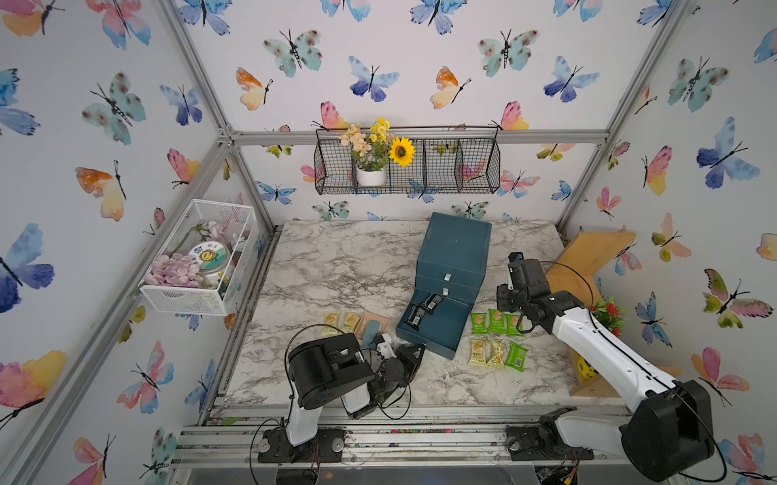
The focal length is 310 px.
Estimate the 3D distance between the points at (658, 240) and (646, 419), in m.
0.574
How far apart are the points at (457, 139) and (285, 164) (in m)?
0.579
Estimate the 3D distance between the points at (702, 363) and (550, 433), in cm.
37.2
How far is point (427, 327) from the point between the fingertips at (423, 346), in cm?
7.8
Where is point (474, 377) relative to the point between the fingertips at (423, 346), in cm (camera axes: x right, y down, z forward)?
14.1, 8.0, -2.5
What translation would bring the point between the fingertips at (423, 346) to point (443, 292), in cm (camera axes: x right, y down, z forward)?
6.1, -15.7, 1.7
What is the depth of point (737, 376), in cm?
59.9
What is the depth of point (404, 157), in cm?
83.6
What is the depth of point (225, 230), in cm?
80.3
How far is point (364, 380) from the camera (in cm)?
51.9
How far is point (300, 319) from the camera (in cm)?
97.1
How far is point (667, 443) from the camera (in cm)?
40.0
